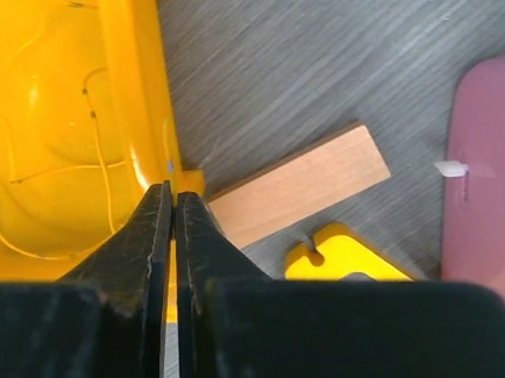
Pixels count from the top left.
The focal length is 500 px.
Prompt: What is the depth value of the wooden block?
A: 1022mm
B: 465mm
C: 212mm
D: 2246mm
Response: C: 212mm

